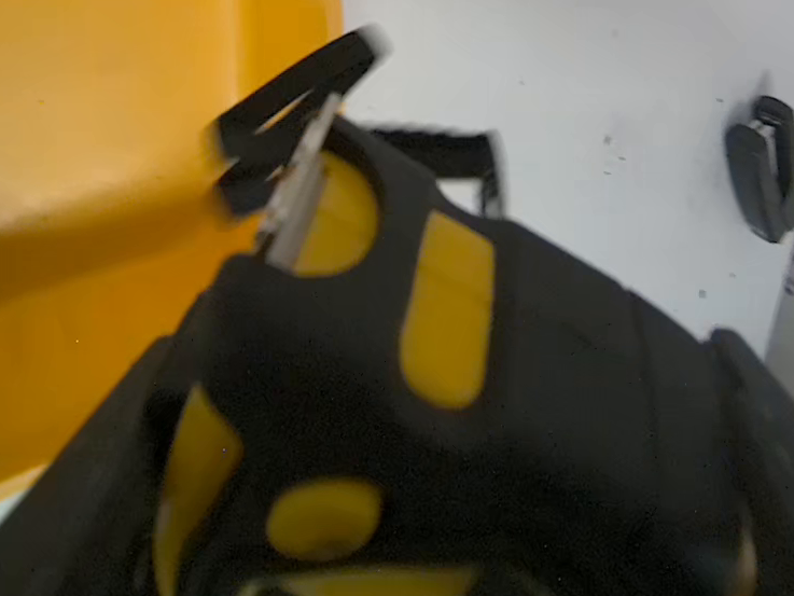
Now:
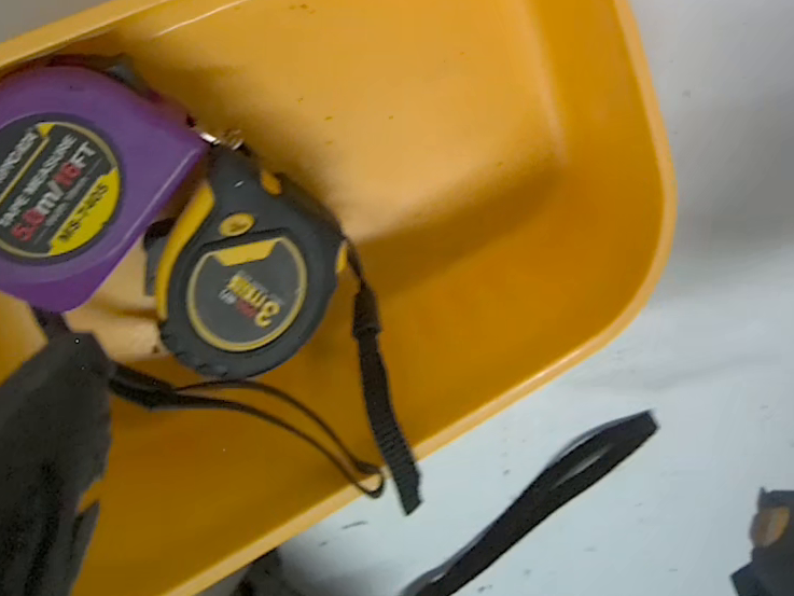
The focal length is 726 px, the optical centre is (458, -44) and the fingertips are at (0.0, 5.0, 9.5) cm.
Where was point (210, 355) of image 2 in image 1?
out of view
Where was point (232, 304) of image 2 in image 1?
out of view
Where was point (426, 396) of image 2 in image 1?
out of view
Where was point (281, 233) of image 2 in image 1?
out of view
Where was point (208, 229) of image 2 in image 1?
out of view
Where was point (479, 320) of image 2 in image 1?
[82, 349]
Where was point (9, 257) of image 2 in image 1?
out of view
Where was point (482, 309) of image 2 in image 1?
[88, 337]
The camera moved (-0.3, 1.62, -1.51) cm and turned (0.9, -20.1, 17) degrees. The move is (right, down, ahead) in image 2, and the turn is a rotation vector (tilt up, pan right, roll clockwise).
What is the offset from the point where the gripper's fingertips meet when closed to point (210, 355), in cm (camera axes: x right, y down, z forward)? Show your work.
In image 1: out of view, so can't triangulate
Depth by eye ≈ 24.2 cm
Right of the camera ≈ -8.3 cm
Down from the camera ≈ 12.5 cm
From the fingertips = (right, down, depth) − fingertips = (-8.3, 12.5, 24.2) − (0.0, 5.0, 9.5) = (-8.3, 7.5, 14.7) cm
Would the fingertips close on that exact spot? no
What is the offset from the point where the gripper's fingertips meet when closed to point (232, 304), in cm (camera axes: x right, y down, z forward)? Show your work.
In image 1: out of view, so can't triangulate
Depth by eye ≈ 24.3 cm
Right of the camera ≈ -7.6 cm
Down from the camera ≈ 10.9 cm
From the fingertips = (right, down, depth) − fingertips = (-7.6, 10.9, 24.3) − (0.0, 5.0, 9.5) = (-7.6, 5.9, 14.8) cm
Would the fingertips close on that exact spot? no
